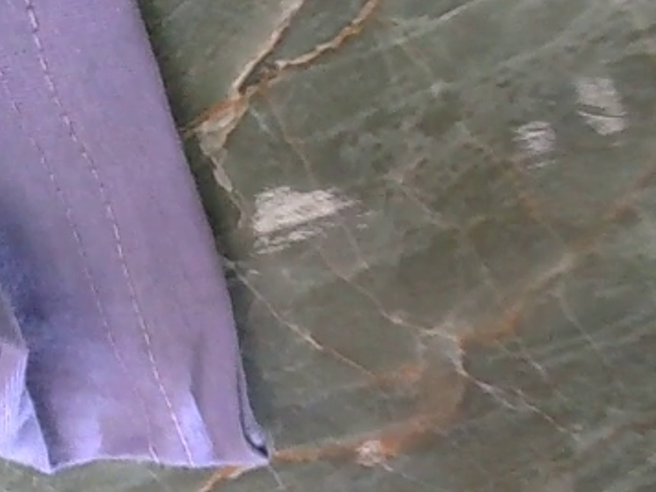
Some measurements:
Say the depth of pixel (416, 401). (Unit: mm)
Somewhere near 124 mm.
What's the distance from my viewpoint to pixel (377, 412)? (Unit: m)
The depth is 0.126 m.
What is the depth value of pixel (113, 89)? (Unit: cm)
I'd estimate 9.5 cm.
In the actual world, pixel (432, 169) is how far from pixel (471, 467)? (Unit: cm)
~6.1 cm
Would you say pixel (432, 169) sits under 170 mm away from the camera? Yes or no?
Yes.
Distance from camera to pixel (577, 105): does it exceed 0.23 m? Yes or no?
No.
